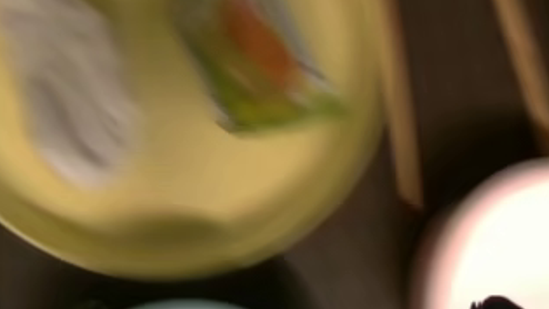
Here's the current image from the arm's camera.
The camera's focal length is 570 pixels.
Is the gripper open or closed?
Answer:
It can't be told, because too little of the gripper shows in the photo.
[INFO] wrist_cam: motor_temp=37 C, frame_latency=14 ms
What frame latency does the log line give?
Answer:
14 ms
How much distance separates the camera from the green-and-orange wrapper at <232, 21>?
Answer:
24 centimeters
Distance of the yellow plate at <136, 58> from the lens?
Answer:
24 centimeters
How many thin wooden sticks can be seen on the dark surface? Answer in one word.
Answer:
Two
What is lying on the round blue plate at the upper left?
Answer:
The round plate at the upper left is yellow, not blue, and it holds a whitish item and a colorful packet-like item.
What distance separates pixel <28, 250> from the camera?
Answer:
23 centimeters
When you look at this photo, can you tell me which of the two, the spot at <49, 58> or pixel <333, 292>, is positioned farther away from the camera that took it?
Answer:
Pixel <333, 292>
